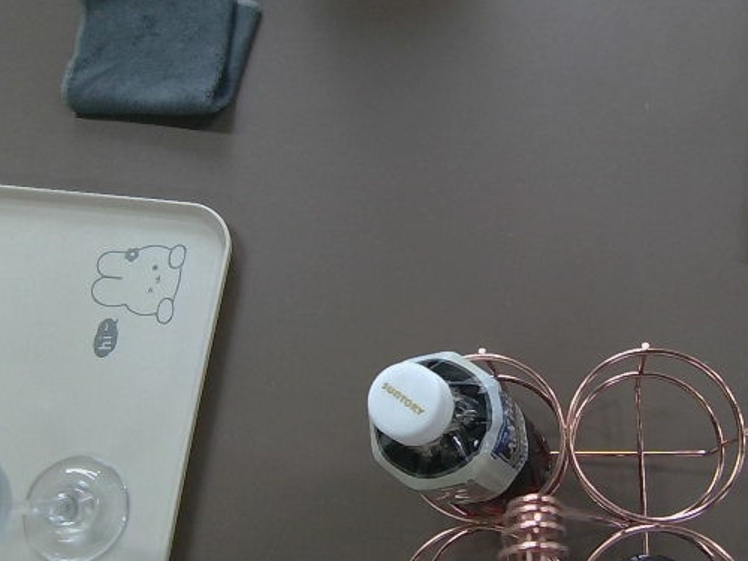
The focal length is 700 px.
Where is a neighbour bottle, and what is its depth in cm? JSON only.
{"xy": [449, 431], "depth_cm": 29.3}
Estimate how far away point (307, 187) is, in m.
0.518
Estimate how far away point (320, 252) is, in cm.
50.6
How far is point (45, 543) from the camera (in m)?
0.453
